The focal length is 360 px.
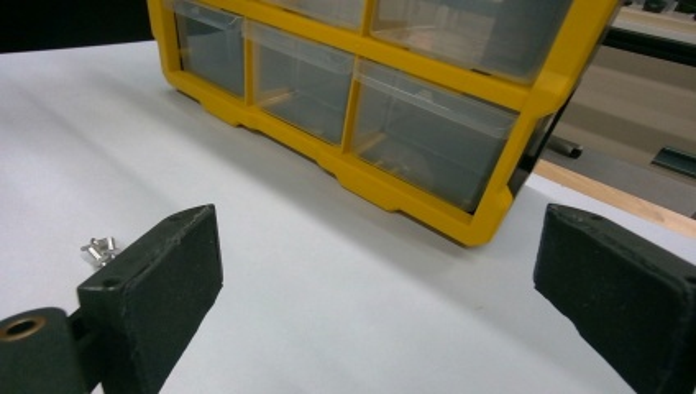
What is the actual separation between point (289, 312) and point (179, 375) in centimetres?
6.0

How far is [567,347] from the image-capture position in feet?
0.676

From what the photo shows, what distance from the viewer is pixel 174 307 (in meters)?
0.073

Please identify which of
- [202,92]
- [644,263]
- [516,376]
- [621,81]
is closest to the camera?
[644,263]

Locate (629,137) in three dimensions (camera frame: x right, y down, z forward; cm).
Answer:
(91.3, -19.3, 114.6)

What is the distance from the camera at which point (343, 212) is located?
279 millimetres

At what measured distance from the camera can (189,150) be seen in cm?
31.9

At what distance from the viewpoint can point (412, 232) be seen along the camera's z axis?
10.67 inches

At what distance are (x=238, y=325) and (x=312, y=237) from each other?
0.081 metres

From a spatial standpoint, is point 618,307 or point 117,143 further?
point 117,143

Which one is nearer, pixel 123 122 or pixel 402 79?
pixel 402 79

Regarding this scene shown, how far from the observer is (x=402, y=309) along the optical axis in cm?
21.2

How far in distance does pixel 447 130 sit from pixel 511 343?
138mm

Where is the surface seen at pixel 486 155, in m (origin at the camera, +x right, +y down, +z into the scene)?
(0.091, -0.027, 0.233)

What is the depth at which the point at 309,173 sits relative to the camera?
1.037 ft

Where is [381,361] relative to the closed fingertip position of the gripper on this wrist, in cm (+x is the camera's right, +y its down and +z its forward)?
(0.9, 7.9, 7.1)

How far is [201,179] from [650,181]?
2.233 meters

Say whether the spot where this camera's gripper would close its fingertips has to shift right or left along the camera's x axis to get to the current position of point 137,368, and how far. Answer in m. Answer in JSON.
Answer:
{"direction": "left", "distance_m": 0.045}

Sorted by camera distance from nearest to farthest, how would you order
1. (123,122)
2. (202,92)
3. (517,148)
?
(517,148) → (123,122) → (202,92)

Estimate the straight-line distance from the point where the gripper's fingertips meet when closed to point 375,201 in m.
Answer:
0.176

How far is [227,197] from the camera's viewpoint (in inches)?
10.75

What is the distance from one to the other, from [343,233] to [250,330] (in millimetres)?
97

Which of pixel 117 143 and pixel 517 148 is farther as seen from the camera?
pixel 117 143

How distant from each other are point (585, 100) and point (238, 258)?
131.8 centimetres

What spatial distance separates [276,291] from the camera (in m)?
0.210

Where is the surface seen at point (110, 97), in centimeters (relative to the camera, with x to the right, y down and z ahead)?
(-25.3, -10.6, 37.9)

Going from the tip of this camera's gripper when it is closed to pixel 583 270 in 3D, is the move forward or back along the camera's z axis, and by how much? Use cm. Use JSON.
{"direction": "back", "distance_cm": 3.3}
